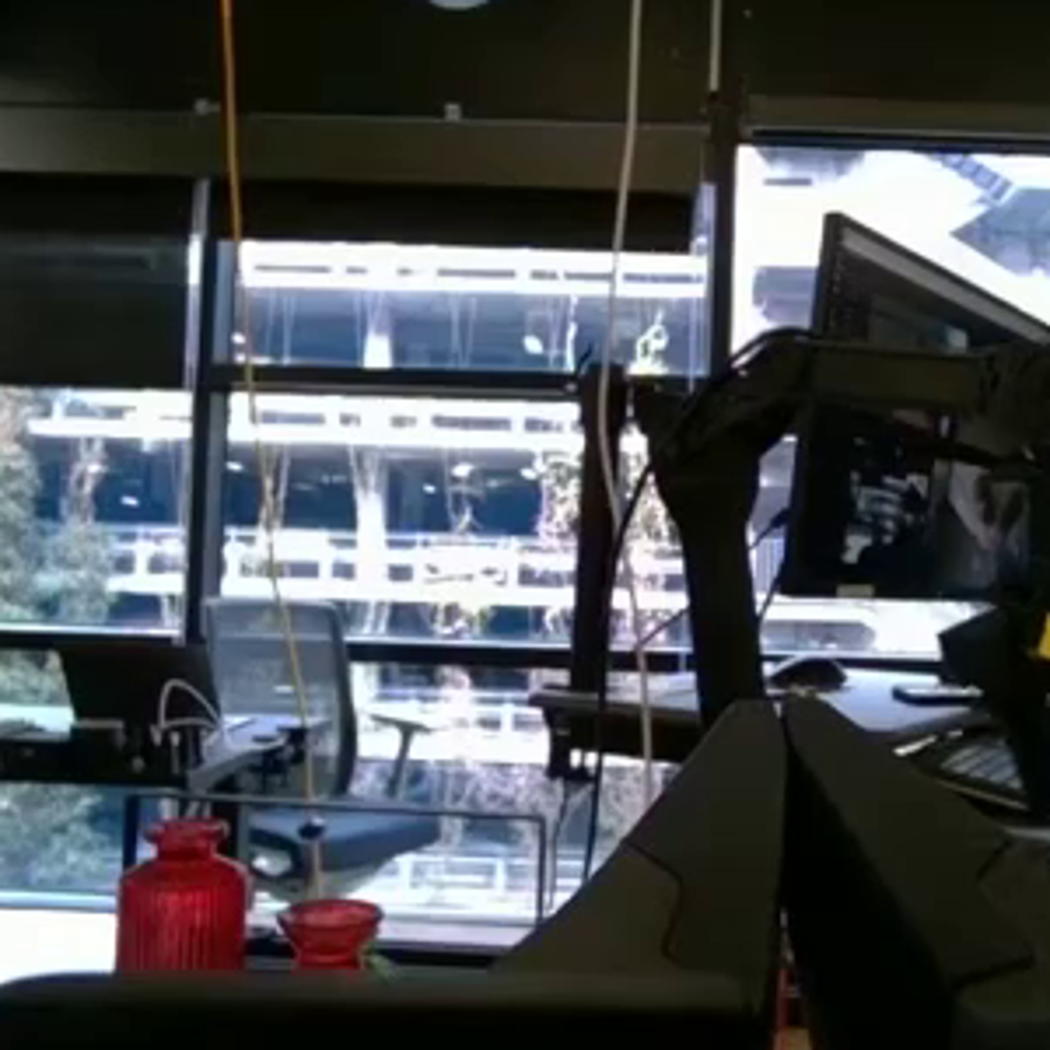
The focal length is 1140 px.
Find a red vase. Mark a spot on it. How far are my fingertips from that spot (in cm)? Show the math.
Where the fingertips would meet: at (770, 745), depth ≈ 11.0 cm
Red vase: at (183, 897), depth ≈ 41.1 cm
Ahead = object depth - fingertip depth = 41.1 - 11.0 = 30.1 cm
Right of the fingertips ≈ -18.6 cm
Down from the fingertips ≈ 10.9 cm
Straight-line distance = sqrt(ahead^2 + right^2 + down^2) = sqrt(30.1^2 + (-18.6)^2 + 10.9^2) = 37.0 cm
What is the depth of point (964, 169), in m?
3.359
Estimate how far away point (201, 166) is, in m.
3.124
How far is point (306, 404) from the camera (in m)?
3.246
